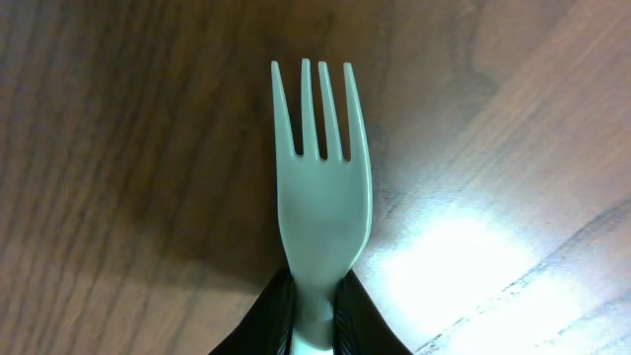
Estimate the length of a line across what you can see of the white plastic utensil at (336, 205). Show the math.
True span ~ 2.4 cm
Opposite edges: (278, 208), (371, 204)
Span in the image = sqrt((371 - 278)**2 + (208 - 204)**2) = 93 px
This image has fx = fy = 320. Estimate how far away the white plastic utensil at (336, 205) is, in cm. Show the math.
Distance = focal length * true span / span in the image = 320 * 2.4 / 93 = 8.3 cm
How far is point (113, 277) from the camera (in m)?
0.098
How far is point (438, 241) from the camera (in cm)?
8.8
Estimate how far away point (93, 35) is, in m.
0.076
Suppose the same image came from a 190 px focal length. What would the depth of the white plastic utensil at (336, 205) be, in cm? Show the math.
Distance = focal length * true span / span in the image = 190 * 2.4 / 93 = 4.9 cm
